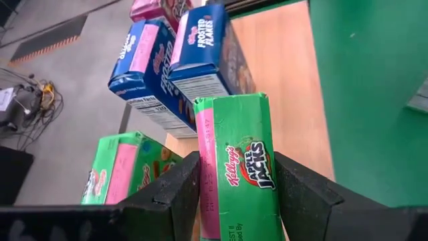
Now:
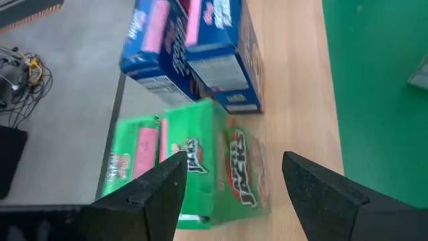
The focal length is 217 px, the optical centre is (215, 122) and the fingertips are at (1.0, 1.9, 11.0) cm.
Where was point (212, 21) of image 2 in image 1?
[195, 42]
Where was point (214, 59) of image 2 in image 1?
[197, 78]
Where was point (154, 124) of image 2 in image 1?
[134, 140]
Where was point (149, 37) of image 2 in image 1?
[137, 58]
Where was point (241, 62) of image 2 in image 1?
[224, 81]
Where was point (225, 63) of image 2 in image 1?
[208, 83]
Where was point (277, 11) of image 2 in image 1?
[269, 37]
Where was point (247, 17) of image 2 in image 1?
[232, 40]
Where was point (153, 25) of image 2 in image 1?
[141, 46]
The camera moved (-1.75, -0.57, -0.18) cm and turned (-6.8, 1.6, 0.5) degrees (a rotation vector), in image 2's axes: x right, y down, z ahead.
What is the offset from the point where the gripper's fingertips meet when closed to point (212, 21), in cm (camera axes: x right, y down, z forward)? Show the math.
In image 1: (195, 42)
Lens distortion: small
Corrected for the turn = (195, 42) rotated by (6.8, -1.6, -0.5) degrees = (187, 11)
Disparity in x = 187 − 212 = -25 px
Pixels from centre = 187 − 215 = -28 px
Depth = (focal length × move right − pixels from centre × move ahead) / disparity = (217 × (-1.75) − (-28) × (-0.18)) / (-25) = (-379.75 − 5.04) / (-25) = -384.79 / (-25) = 15.4 cm
Right of the camera = (x − centre x) × depth / focal length = (212 − 215) × 15.4 / 217 = -0.2 cm
Down from the camera = (y − centre y) × depth / focal length = (21 − 122) × 15.4 / 217 = -7.2 cm
Offset = (right, down, depth) − fingertips = (-0.2, -7.2, 15.4) − (1.0, 1.9, 11.0) = (-1.2, -9.1, 4.4) cm
If I closed now, would that point be between the fingertips? no
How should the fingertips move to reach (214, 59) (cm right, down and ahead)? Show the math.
In image 1: (197, 78)
Lens distortion: small
Corrected for the turn = (197, 78) rotated by (6.8, -1.6, -0.5) degrees = (190, 50)
Disparity in x = 190 − 214 = -24 px
Pixels from centre = 190 − 215 = -25 px
Depth = (focal length × move right − pixels from centre × move ahead) / disparity = (217 × (-1.75) − (-25) × (-0.18)) / (-24) = (-379.75 − 4.5) / (-24) = -384.25 / (-24) = 16.0 cm
Right of the camera = (x − centre x) × depth / focal length = (214 − 215) × 16.0 / 217 = -0.1 cm
Down from the camera = (y − centre y) × depth / focal length = (59 − 122) × 16.0 / 217 = -4.6 cm
Offset = (right, down, depth) − fingertips = (-0.1, -4.6, 16.0) − (1.0, 1.9, 11.0) = (-1.1, -6.5, 5.0) cm
If I closed now, would that point be between the fingertips? no
